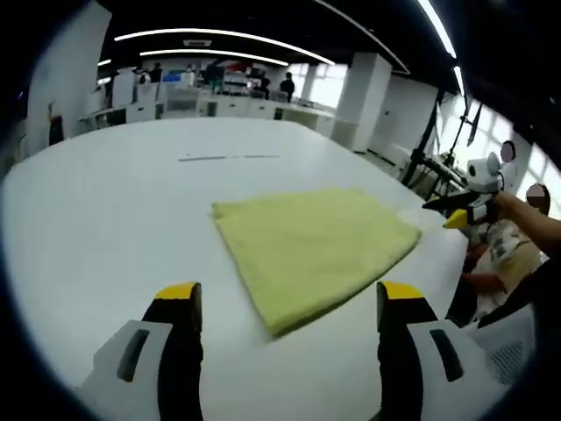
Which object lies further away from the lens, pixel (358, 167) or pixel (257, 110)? pixel (257, 110)
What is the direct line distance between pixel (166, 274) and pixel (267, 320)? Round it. roughly 0.13m
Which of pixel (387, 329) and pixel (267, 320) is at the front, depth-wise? pixel (387, 329)
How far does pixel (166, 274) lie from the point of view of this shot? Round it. roughly 0.17m
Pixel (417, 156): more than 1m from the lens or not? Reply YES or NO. NO
